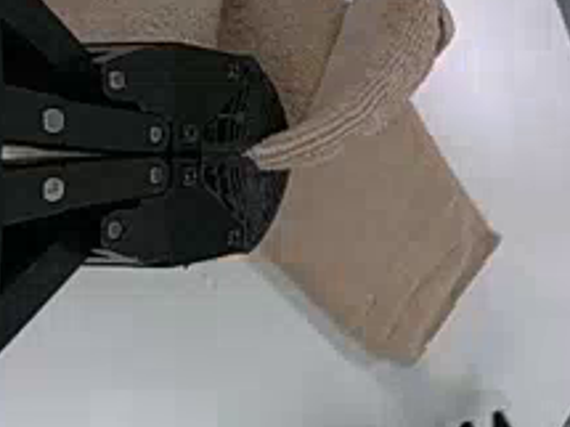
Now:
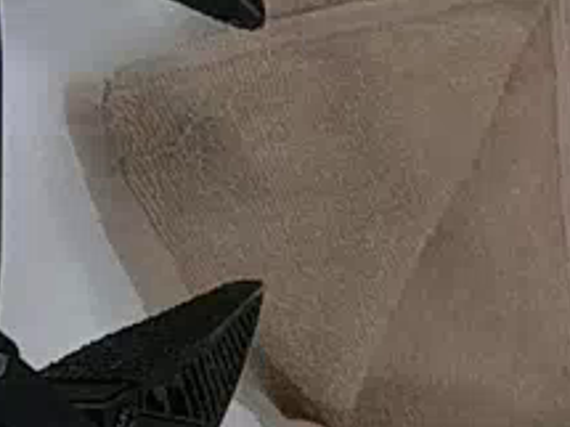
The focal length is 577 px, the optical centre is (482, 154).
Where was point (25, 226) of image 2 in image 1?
out of view
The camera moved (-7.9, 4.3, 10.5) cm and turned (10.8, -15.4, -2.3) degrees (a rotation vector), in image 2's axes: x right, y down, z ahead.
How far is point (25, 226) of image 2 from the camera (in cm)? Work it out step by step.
Match in image 1: out of view, so can't triangulate
Estimated depth ≈ 19.6 cm
